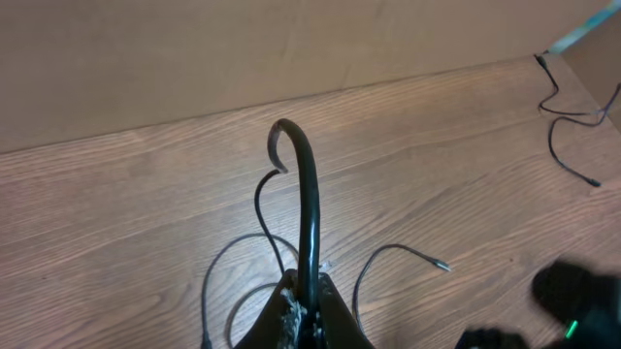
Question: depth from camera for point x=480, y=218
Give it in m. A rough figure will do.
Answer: Looks like 0.61 metres.

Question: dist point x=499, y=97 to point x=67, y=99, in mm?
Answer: roughly 853 millimetres

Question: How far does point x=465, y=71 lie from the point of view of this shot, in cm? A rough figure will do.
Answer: Estimated at 76 centimetres.

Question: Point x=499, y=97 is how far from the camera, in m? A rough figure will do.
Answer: I'd estimate 0.76 metres.

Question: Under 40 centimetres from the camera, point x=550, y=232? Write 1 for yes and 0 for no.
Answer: 0

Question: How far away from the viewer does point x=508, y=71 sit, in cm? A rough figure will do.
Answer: I'd estimate 81 centimetres.

